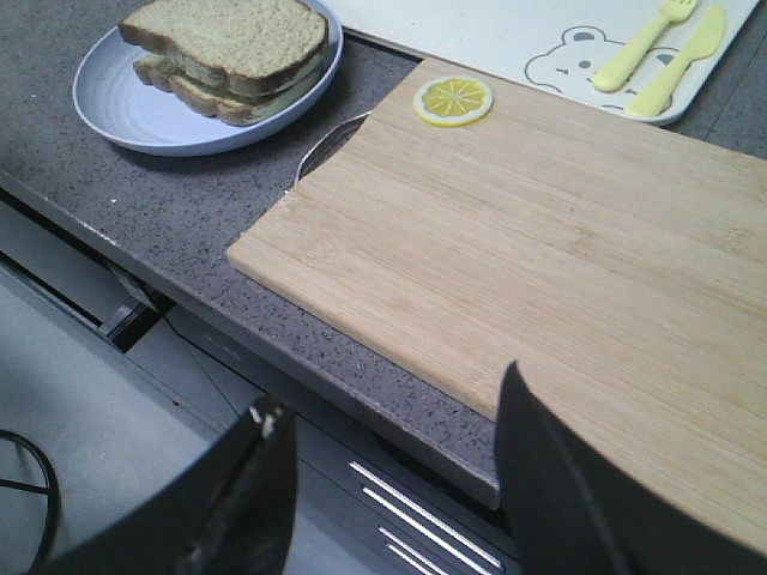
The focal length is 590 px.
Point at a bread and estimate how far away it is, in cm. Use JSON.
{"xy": [248, 48], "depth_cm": 45.0}
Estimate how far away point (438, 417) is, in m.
0.313
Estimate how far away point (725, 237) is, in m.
0.342
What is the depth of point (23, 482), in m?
1.227
